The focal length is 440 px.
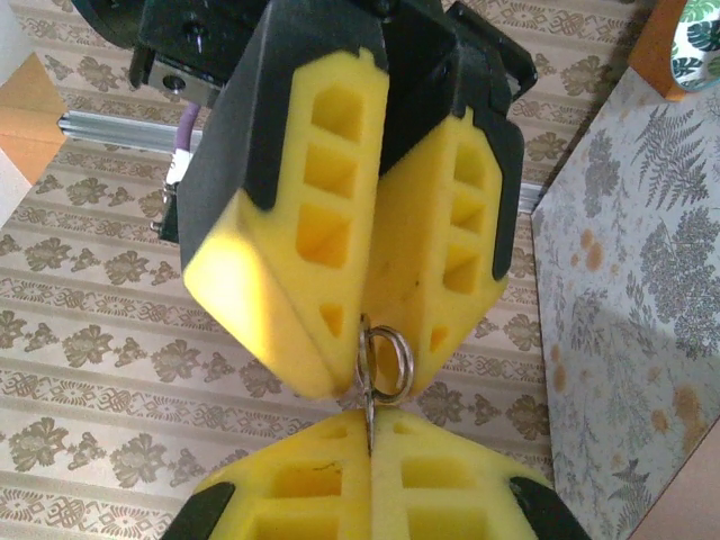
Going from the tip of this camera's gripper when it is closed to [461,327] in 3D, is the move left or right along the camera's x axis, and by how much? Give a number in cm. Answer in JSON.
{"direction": "right", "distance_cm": 1.9}

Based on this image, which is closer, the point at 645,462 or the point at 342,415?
the point at 342,415

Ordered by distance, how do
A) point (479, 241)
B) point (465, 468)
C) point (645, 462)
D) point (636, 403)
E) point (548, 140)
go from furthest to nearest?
point (548, 140) → point (636, 403) → point (645, 462) → point (479, 241) → point (465, 468)

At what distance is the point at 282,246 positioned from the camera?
7.2 cm

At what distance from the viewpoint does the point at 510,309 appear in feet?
2.481

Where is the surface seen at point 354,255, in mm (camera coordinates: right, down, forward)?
(-2, -3, 79)

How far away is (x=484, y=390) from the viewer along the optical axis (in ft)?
2.216

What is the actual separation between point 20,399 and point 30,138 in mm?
1549

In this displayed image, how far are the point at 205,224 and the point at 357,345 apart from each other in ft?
0.119

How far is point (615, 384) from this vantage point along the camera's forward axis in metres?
0.497

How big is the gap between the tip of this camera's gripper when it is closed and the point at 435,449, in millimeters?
24

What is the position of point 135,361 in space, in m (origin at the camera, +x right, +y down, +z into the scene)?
(-0.342, 0.136, 0.651)

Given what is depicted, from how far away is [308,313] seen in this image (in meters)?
0.075

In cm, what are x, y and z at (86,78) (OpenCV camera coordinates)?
(-49.8, -34.5, 77.6)

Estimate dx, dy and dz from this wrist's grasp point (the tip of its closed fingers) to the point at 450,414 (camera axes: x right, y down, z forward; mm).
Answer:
(128, 180, 559)

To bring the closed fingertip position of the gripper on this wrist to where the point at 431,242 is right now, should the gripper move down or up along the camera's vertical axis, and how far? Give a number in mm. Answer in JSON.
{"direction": "up", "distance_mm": 40}

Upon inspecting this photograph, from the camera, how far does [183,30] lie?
10.6cm

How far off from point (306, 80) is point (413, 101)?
43 millimetres

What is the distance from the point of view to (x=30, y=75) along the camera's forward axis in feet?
5.926

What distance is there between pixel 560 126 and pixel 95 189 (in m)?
0.845

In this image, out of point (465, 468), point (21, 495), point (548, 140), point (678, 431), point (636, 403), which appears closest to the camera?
point (465, 468)

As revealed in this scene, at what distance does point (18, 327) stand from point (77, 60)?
46.0 cm

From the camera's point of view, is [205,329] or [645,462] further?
[205,329]

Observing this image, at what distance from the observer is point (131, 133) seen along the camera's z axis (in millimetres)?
852

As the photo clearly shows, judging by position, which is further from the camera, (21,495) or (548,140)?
(548,140)

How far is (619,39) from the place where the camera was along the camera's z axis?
2.004 feet

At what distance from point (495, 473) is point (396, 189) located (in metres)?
0.067
